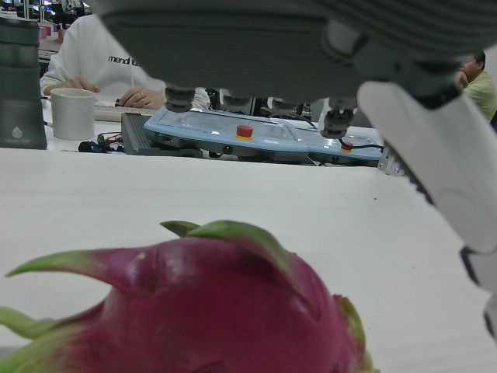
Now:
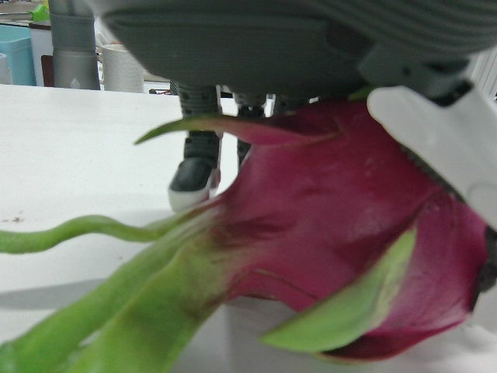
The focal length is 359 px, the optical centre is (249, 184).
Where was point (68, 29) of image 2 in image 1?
[12, 79]
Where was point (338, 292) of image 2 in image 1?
out of view
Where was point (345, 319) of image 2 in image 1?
out of view
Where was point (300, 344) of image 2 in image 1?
out of view
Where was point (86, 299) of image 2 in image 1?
out of view
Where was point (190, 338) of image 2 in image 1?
out of view
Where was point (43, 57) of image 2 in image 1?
out of view
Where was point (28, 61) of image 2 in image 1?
out of view
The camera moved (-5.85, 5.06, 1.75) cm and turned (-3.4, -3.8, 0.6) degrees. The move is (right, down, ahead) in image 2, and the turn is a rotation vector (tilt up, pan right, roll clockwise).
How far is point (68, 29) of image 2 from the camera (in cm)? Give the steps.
Same point in image 1: (12, 79)
Lens distortion: small
Without the rotation = (12, 79) rotated by (3.4, 3.8, -0.6) degrees = (40, 63)
Disparity in y = 63 - 29 = 34 px
Pixels from centre = 63 - 184 = -121 px
Depth = (focal length * move down - pixels from centre * move ahead) / disparity = (359 * 5.06 - (-121) * 1.75) / 34 = (1816.54 - (-211.75)) / 34 = 2028.29 / 34 = 59.7 cm
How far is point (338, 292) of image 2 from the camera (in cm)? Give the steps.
Same point in image 1: out of view, so can't triangulate
Depth ~ 12.5 cm
